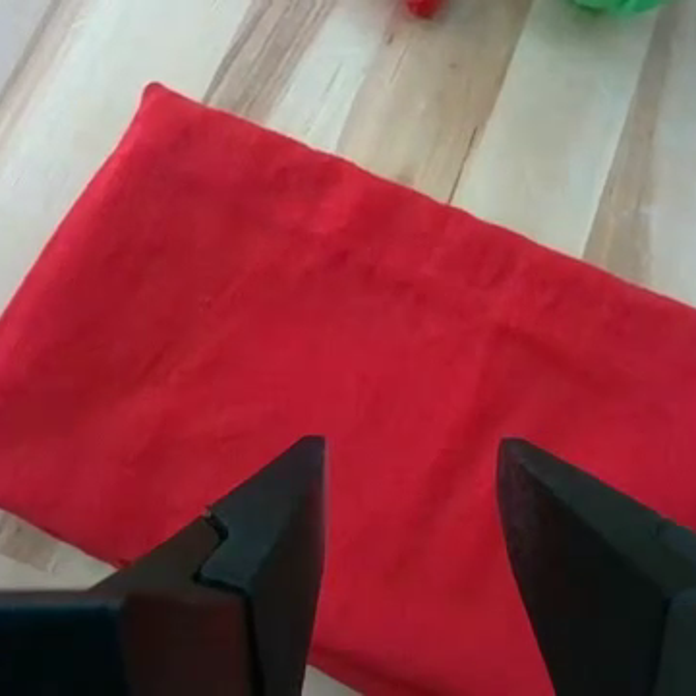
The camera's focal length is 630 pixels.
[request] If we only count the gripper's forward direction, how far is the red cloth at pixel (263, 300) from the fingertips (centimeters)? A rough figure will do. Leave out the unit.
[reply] 8
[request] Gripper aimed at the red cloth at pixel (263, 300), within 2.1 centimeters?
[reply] no
